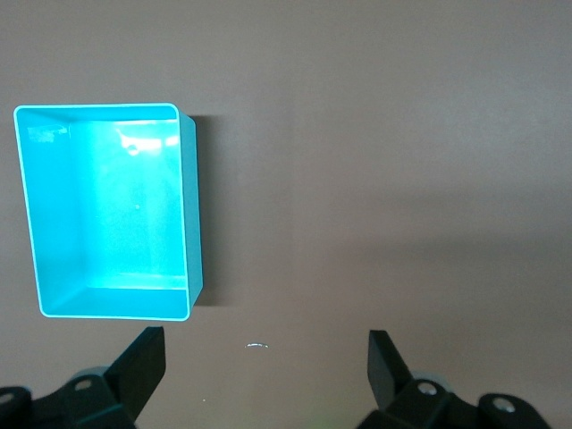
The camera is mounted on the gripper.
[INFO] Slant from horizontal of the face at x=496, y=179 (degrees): 0
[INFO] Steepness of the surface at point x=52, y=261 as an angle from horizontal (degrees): 84
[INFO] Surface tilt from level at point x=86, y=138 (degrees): 0
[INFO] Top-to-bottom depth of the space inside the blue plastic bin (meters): 0.095
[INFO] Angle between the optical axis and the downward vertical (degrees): 10
